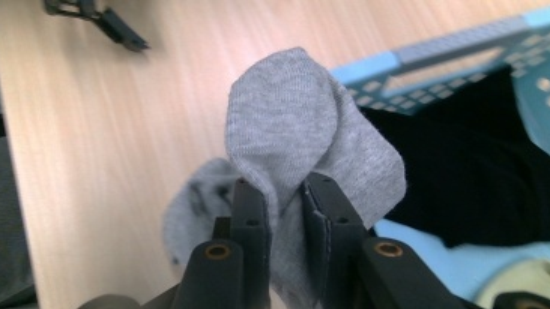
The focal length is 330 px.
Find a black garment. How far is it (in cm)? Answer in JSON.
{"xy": [489, 195], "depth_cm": 22.6}
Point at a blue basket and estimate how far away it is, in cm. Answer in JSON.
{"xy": [526, 41], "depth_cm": 18.9}
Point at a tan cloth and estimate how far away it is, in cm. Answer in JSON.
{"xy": [535, 275], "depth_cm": 22.8}
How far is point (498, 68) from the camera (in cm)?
21.8
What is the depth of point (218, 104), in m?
0.264
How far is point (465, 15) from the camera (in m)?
0.278
